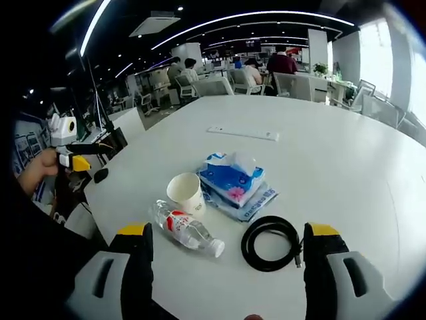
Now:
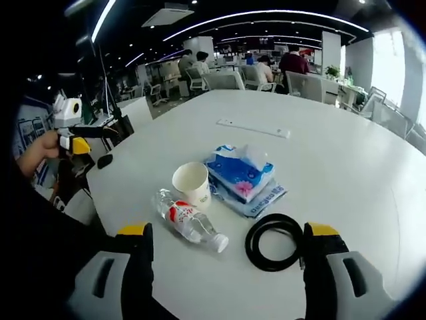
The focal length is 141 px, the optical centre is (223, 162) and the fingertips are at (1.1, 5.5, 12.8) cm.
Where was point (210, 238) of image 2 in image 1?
[207, 244]
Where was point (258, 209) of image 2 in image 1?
[251, 212]
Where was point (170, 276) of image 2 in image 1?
[170, 280]
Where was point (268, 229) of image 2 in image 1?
[263, 231]
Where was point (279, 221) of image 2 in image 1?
[273, 223]
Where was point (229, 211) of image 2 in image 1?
[224, 217]
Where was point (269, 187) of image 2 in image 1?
[260, 190]
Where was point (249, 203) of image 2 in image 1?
[243, 208]
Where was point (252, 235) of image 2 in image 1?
[247, 238]
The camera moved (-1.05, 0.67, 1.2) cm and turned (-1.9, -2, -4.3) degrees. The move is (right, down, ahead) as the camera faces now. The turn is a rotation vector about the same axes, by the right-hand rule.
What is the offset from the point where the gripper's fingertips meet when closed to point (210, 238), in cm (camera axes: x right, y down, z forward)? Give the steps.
In image 1: (207, 244)
Lens distortion: too large to triangulate
Depth by eye ≈ 22.5 cm
Right of the camera ≈ -2.4 cm
Down from the camera ≈ 13.5 cm
From the fingertips = (right, down, depth) − fingertips = (-2.4, 13.5, 22.5) − (1.1, 5.5, 12.8) = (-3.5, 8.0, 9.7) cm
Would closing now pinch that exact spot? no
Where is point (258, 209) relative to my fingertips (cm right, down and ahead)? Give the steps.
In image 1: (251, 212)
Lens distortion: small
Without the rotation = (251, 212) rotated by (1.9, 2, 4.3) degrees = (252, 209)
Disparity in x = 252 − 258 = -6 px, too small to triangulate
Depth by eye ≈ 25.6 cm
Right of the camera ≈ 6.7 cm
Down from the camera ≈ 9.0 cm
From the fingertips = (right, down, depth) − fingertips = (6.7, 9.0, 25.6) − (1.1, 5.5, 12.8) = (5.6, 3.5, 12.8) cm
Would closing now pinch that exact spot? no
